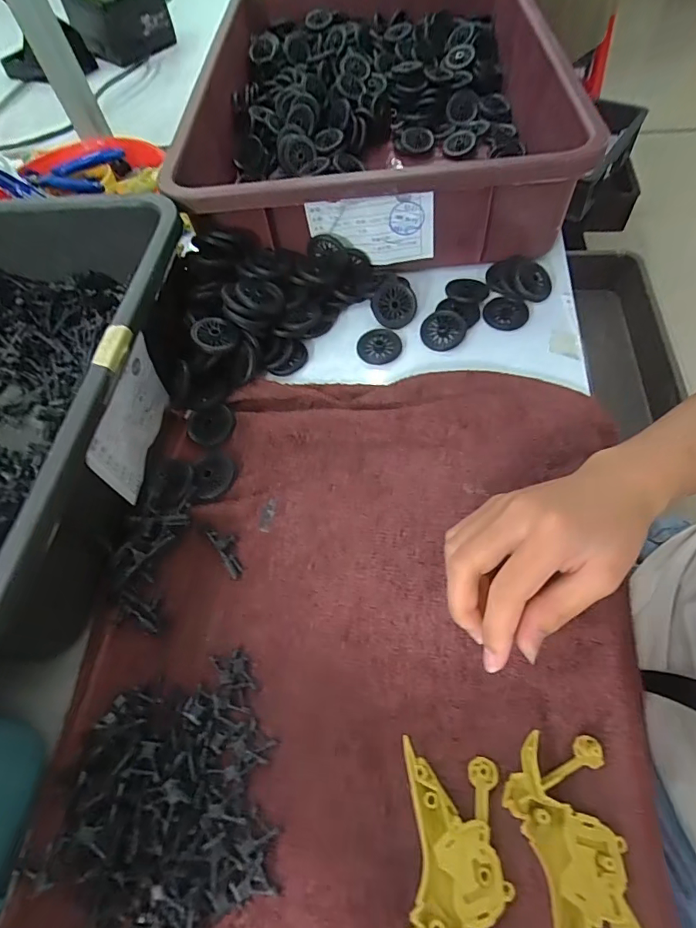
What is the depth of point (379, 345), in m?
0.405
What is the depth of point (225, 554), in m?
0.322
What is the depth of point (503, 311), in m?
0.409
